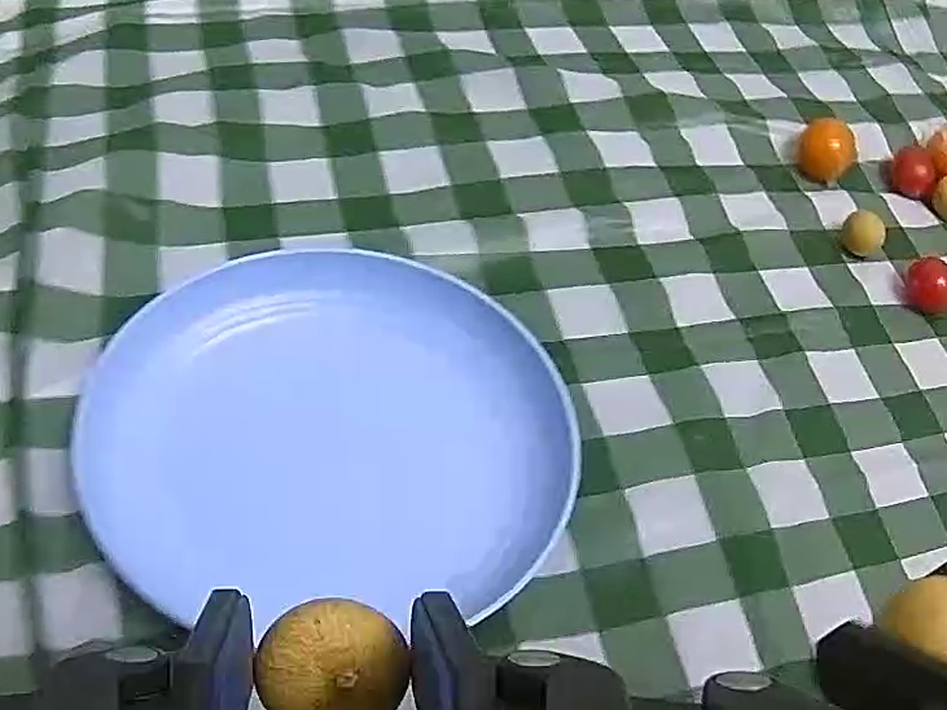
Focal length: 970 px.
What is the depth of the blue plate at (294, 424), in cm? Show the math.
Actual size ~ 19.7 cm
Opposite edges: (73, 442), (577, 437)
Size in pixels = sqrt((577 - 73)**2 + (442 - 437)**2) = 504 px
Depth = focal length * actual size / size in pixels = 970 * 19.7 / 504 = 37.9 cm
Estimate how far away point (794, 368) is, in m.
0.426
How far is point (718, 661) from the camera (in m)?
0.336
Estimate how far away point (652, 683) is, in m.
0.331
